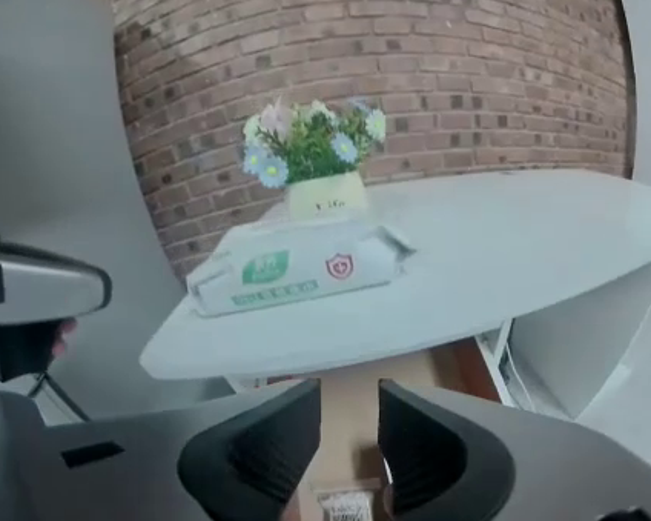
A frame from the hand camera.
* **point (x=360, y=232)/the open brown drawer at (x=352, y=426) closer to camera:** point (x=360, y=232)
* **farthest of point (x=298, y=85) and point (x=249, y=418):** point (x=298, y=85)
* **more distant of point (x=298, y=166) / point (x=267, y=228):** point (x=298, y=166)
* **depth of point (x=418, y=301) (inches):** 6.2
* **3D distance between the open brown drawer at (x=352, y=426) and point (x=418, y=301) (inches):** 10.2
